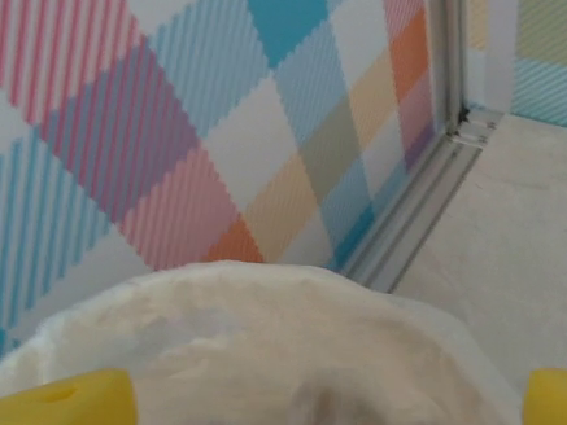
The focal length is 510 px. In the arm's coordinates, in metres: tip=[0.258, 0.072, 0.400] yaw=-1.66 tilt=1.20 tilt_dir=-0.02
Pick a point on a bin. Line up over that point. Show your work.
Bin: at (241, 292)
Spot straight below the gripper: below the image
Gap right in the image ≈ -0.057 m
Gap up in the image ≈ 0.091 m
Image right, in the arm's axes = (cos(yaw), sin(yaw)) = (cos(-1.66), sin(-1.66)) = (-0.089, -0.996)
Image up, in the arm's axes = (-sin(yaw), cos(yaw)) = (0.996, -0.089)
Move = gap right · image right + gap up · image up = -0.057 · (-0.089, -0.996) + 0.091 · (0.996, -0.089) = (0.096, 0.049) m
Goal = tip + move = (0.258, 0.072) + (0.096, 0.049) = (0.354, 0.121) m
Distance to move = √(0.096² + 0.049²) = 0.108 m
Already lined up (within 0.02 m)? 0.108 ≥ 0.02, so no
